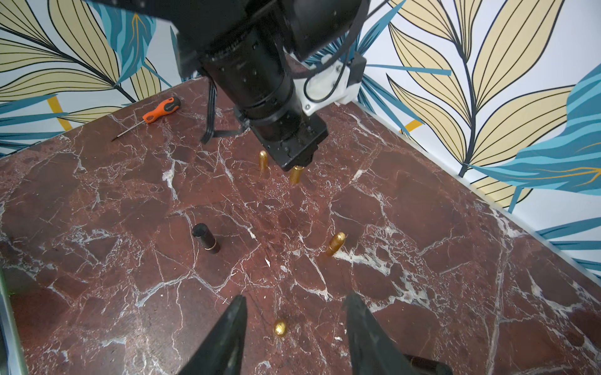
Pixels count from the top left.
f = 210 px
Operator: The spot at (147, 182) or the spot at (281, 290): which one is nearer the camera?
Robot: the spot at (281, 290)
Operator: which of the spot at (489, 85) and the spot at (217, 63) does the camera see from farther away
Robot: the spot at (489, 85)
Operator: Tell me how far into the scene the spot at (200, 179) sits, measured from the camera. Report lengths in cm. Don't use digits.
Robot: forty-one centimetres
Operator: How far away does the spot at (254, 248) sit from the point where this was shot? Report lengths in cm. Don't use digits.
Robot: thirty-five centimetres
Operator: Determine the distance from the spot at (254, 248) to the spot at (147, 182). Report lengths in cm. Don't use digits.
Robot: twenty-four centimetres
Operator: How far is the spot at (217, 63) away from the spot at (200, 179)? Report lengths in cm. Don't use digits.
Robot: thirty centimetres
Operator: What's the camera's distance to the spot at (463, 332)? Report lengths in cm. Don't use digits.
Robot: thirty-two centimetres
Operator: Give an estimate of the distance between the spot at (489, 85) and the spot at (463, 332). Report lengths in cm. Don't use digits.
Robot: thirty-nine centimetres
